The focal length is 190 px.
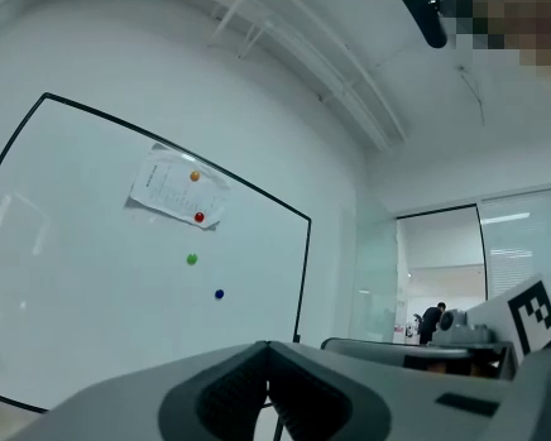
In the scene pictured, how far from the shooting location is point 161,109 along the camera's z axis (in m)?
0.920

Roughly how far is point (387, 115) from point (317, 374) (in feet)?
10.073

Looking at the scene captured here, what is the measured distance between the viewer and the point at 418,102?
2039mm

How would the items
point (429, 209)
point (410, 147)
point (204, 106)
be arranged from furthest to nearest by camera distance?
point (410, 147) → point (429, 209) → point (204, 106)

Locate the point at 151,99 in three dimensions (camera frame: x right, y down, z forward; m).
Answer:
(-0.686, -0.713, 0.888)

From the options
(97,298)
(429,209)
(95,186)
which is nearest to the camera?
(97,298)

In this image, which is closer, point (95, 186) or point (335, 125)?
point (95, 186)

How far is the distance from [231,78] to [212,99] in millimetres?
358

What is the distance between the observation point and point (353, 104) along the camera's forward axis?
6.935ft

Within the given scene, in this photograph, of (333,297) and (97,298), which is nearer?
(97,298)

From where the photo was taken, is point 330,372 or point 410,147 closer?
point 330,372

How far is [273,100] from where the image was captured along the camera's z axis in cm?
162.8

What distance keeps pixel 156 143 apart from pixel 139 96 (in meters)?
0.646

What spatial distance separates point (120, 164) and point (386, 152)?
314.2cm

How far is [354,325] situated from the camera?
1.233m

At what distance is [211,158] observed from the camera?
1068mm

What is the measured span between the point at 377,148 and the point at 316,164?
1.621m

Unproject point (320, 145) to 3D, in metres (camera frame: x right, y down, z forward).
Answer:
(0.473, -0.793, 1.970)

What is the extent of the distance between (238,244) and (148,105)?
947 mm

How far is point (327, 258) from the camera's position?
1.582 m

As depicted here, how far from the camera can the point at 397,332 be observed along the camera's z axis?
179.6 centimetres

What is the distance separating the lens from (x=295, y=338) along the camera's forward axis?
75.9 cm

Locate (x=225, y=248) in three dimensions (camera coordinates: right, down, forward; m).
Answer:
(-0.174, 0.095, 0.644)
